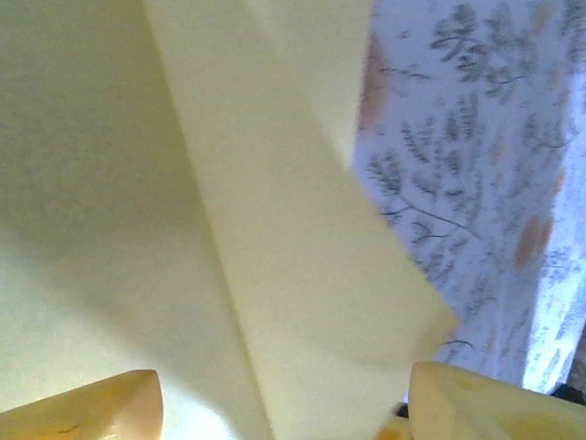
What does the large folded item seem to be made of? Paper or thin cloth
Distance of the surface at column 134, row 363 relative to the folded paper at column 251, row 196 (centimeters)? 4.6 cm
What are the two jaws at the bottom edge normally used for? Gripping and picking things up
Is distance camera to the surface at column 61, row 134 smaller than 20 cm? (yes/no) yes
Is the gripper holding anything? It doesn't clearly seem to be holding anything, though its fingers are close to the pale yellow folded sheet.
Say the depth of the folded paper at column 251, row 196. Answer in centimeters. 10.8 cm
